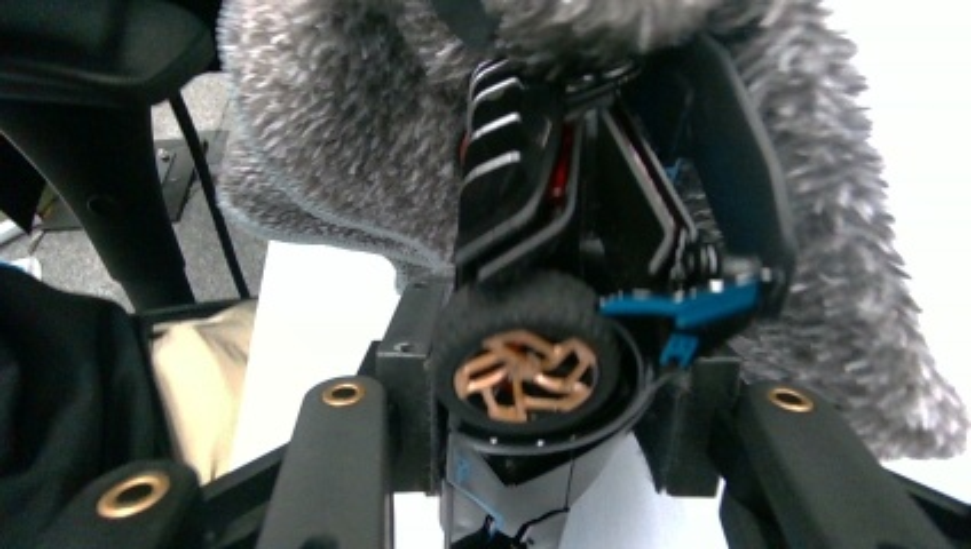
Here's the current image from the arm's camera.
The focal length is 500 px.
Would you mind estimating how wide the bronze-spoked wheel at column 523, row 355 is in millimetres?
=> 26 mm.
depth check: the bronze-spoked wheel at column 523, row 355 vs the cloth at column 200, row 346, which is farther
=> The cloth.
